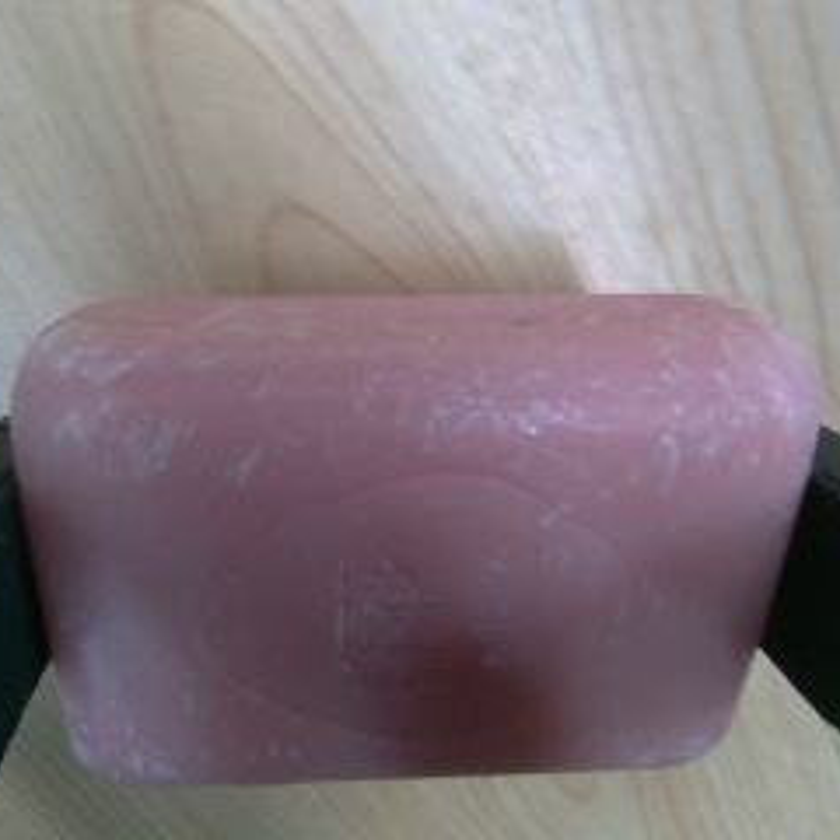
Query: need width of the pink soap bar
Give it in centimetres.
Result: 5
Query: Figure out the length of the pink soap bar. Give it in centimetres.
Result: 7
Query: Camera-to-pink soap bar range, in centimetres?
Result: 7
